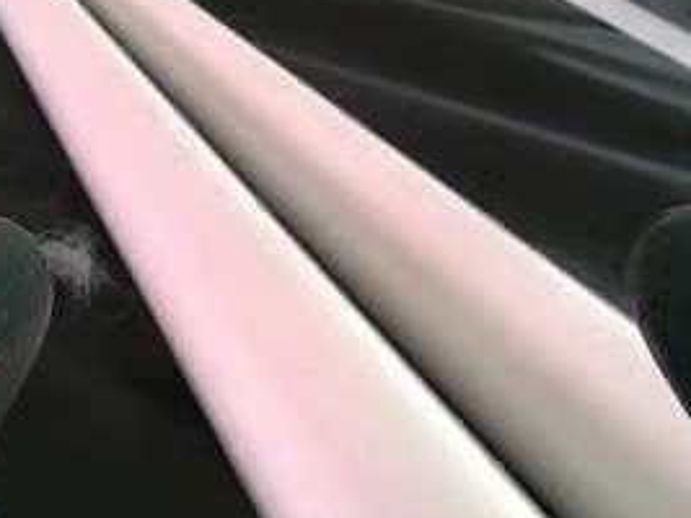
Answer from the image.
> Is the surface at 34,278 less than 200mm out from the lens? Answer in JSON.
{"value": true}
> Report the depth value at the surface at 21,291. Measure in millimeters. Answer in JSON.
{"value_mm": 91}
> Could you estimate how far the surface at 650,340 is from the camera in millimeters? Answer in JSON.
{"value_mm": 103}
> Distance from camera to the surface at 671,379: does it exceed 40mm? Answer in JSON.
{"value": true}
